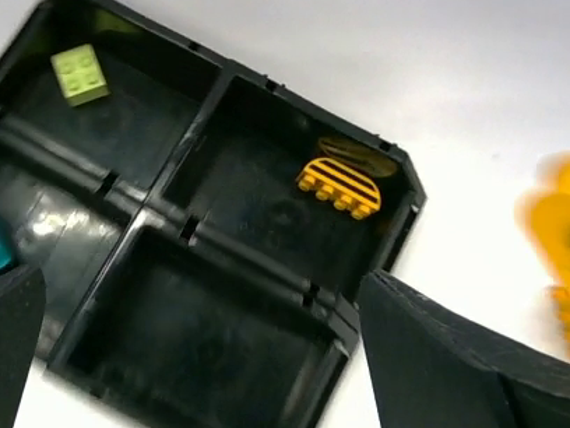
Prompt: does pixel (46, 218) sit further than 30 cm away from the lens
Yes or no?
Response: Yes.

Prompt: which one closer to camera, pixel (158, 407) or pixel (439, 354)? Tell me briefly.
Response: Of pixel (158, 407) and pixel (439, 354), the one in front from the camera's view is pixel (439, 354).

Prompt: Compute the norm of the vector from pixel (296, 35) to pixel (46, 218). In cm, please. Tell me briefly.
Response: Pixel (46, 218) lies at a distance from pixel (296, 35) of about 26.5 cm.

